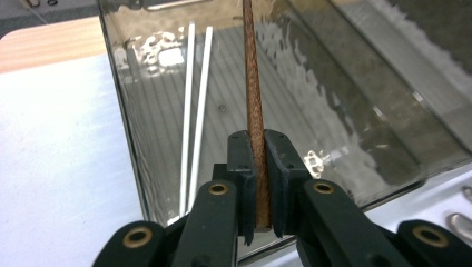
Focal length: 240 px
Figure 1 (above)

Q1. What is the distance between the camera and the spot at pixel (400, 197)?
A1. 21.0cm, roughly.

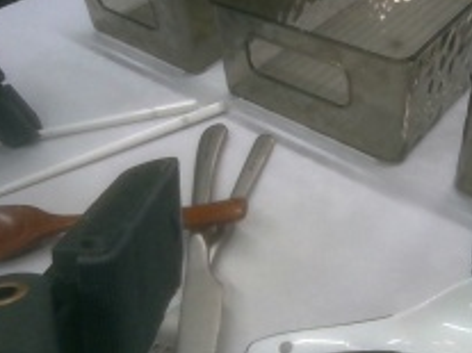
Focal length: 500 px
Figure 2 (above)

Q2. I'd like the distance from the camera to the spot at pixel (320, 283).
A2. It's roughly 25.2cm from the lens.

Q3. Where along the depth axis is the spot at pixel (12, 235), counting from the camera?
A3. The spot at pixel (12, 235) sits about 28.7cm away.

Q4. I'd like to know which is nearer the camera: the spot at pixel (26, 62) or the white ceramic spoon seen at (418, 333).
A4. Looks like the white ceramic spoon seen at (418, 333).

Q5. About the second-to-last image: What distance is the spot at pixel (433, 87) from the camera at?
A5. I'd estimate 27.2cm.

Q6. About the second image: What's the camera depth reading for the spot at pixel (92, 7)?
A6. Depth: 46.5cm.

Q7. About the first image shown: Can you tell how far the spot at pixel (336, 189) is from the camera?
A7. Roughly 6.9cm.

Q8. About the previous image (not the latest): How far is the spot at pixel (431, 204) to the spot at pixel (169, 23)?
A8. They're about 32.0cm apart.

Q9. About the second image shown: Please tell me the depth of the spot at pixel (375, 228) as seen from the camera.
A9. About 27.1cm.

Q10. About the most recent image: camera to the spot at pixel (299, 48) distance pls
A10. The spot at pixel (299, 48) sits about 29.5cm away.

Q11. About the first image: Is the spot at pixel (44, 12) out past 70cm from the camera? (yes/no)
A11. yes

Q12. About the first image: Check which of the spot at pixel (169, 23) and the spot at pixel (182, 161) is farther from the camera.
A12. The spot at pixel (169, 23), by depth.

